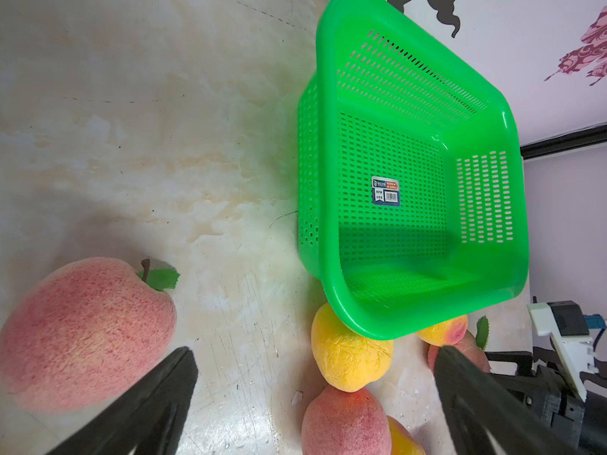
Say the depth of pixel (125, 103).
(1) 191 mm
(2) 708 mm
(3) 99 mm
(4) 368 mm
1

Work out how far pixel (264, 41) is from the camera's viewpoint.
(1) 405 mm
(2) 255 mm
2

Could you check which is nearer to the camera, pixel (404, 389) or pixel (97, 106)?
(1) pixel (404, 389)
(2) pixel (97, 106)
2

